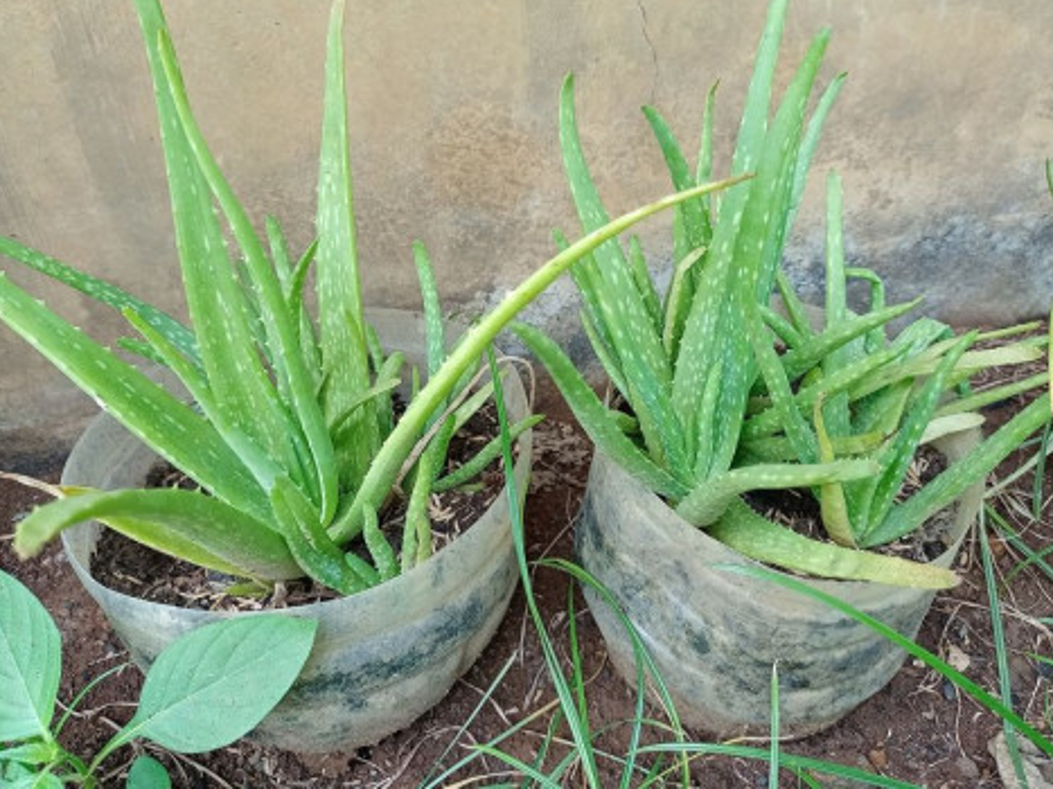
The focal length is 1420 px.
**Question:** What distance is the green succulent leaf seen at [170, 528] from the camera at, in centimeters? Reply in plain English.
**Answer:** The green succulent leaf seen at [170, 528] sits 80.4 centimeters from the camera.

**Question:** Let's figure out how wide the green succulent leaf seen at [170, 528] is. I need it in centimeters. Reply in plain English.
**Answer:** Width-wise, the green succulent leaf seen at [170, 528] comes in at 3.6 centimeters.

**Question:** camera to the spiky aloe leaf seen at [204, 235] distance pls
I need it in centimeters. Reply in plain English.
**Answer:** The camera sees the spiky aloe leaf seen at [204, 235] at a depth of 80.1 centimeters.

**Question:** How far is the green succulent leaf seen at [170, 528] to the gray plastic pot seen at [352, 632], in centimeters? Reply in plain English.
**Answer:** distance from the green succulent leaf seen at [170, 528] to the gray plastic pot seen at [352, 632] is roughly 12.5 centimeters

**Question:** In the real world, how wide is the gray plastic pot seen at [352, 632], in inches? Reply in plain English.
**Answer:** The true width of the gray plastic pot seen at [352, 632] is 10.6 inches.

